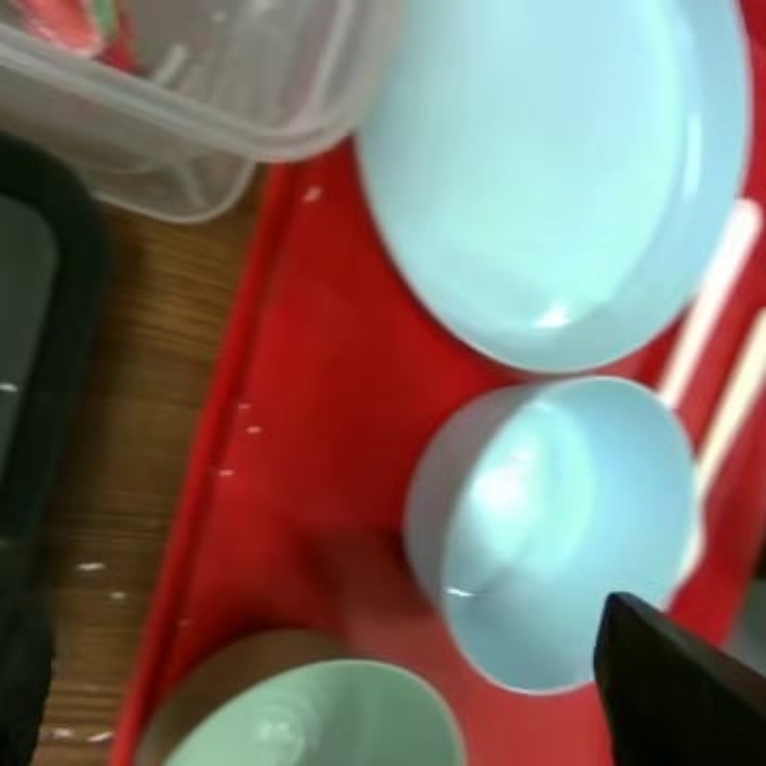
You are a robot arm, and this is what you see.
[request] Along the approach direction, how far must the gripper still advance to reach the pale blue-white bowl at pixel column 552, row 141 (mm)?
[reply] Approx. 216 millimetres.
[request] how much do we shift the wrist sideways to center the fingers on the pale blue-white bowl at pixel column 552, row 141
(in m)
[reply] Probably 0.090 metres right.
